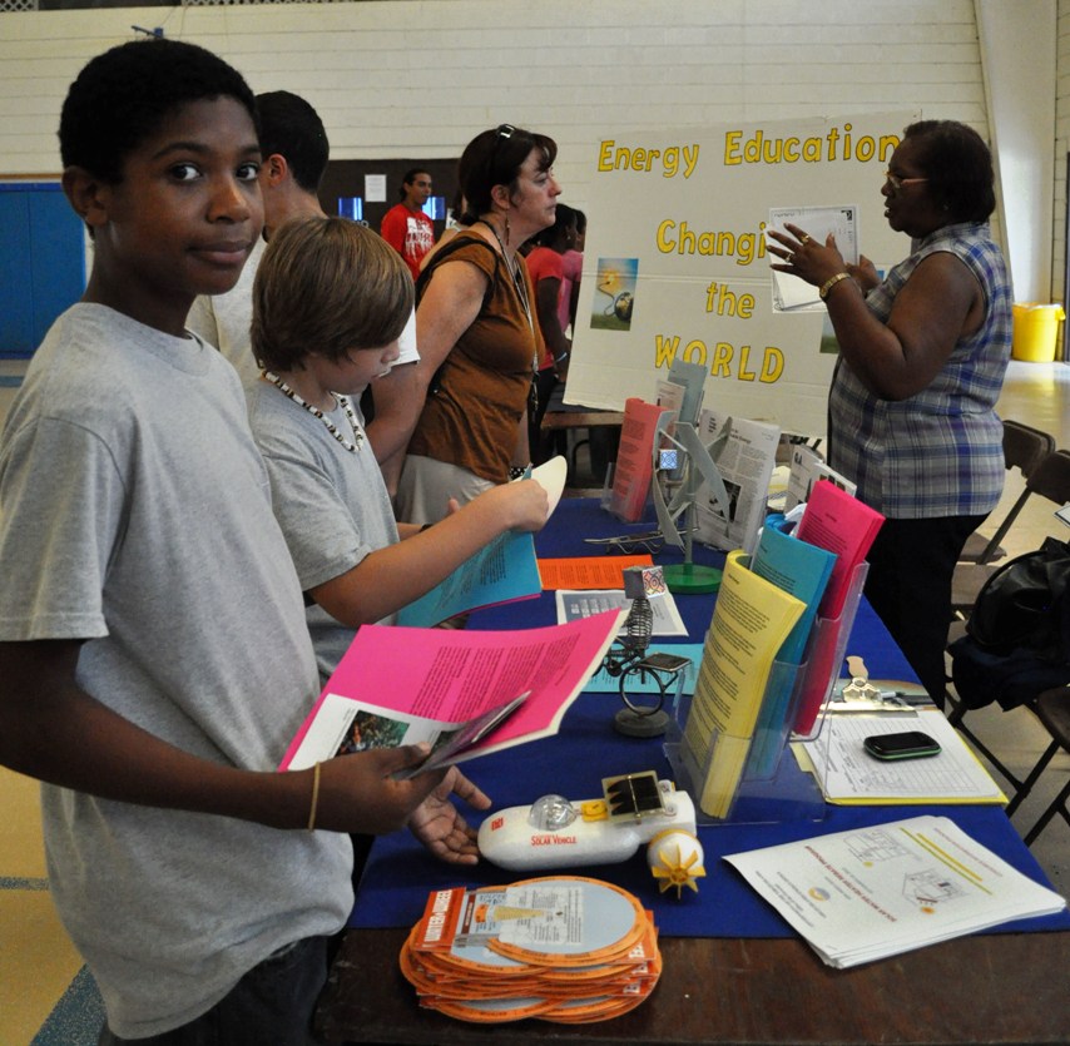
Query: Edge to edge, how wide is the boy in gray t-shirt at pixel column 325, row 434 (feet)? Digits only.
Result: 1.0
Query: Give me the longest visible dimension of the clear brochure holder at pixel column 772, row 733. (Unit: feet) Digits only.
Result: 1.0
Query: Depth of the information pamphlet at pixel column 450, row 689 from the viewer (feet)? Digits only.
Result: 5.2
